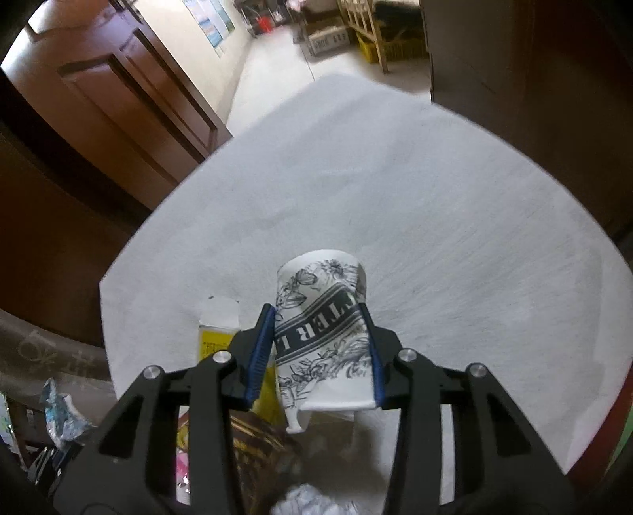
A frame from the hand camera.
Give the 3D distance separating pixel 144,279 and pixel 314,46. I need it in inches. Answer in JSON.
Answer:
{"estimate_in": 71.2}
Let me know whether pixel 472,232 is farther from the camera than 2 in. Answer in JSON.
Answer:
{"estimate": true}
I need the actual distance from pixel 444,61 to pixel 495,189, not the on-screen one. I need it in inches. Answer in JSON.
Answer:
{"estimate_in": 30.0}
